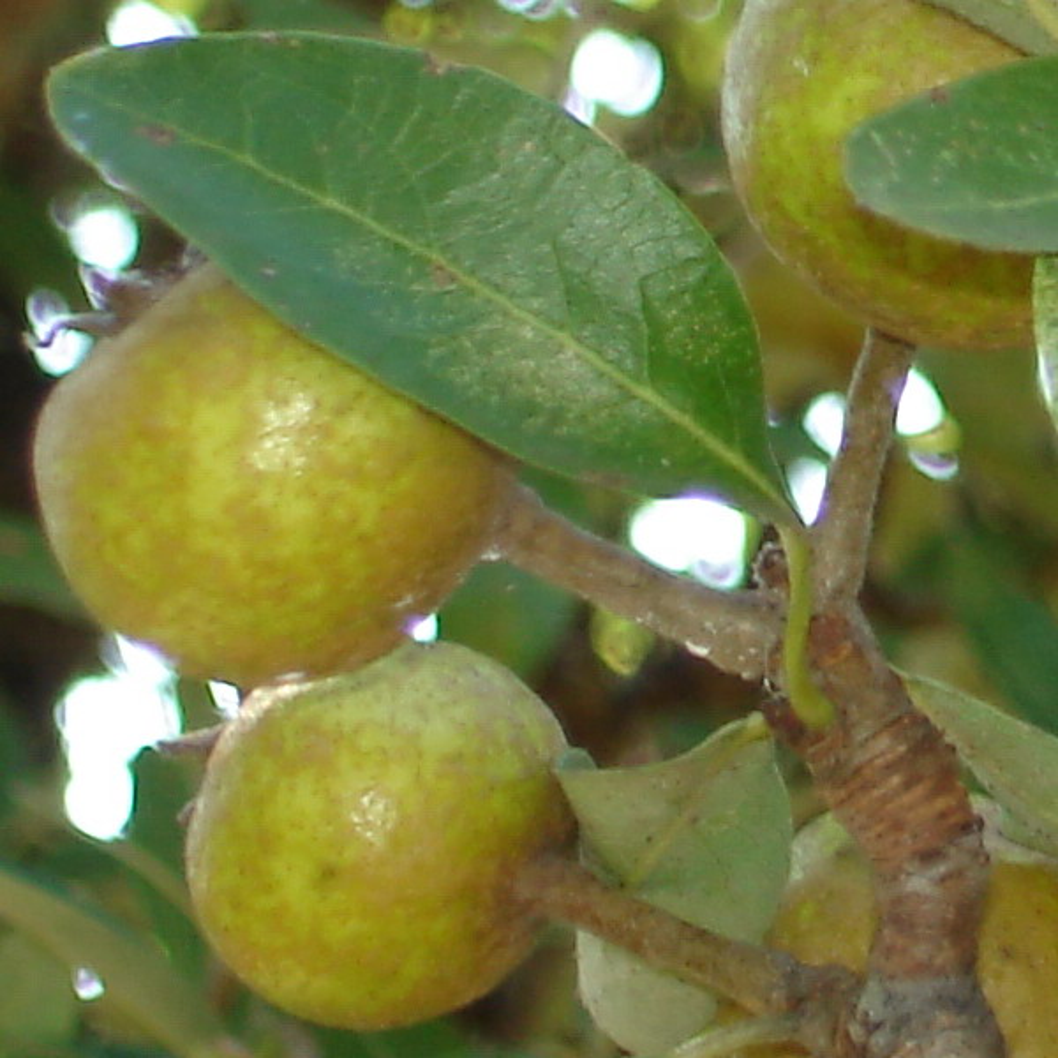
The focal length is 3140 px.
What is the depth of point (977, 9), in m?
0.207
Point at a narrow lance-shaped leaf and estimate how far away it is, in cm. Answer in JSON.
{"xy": [448, 245], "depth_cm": 20.2}
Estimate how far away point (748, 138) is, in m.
0.213
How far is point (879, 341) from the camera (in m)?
0.219
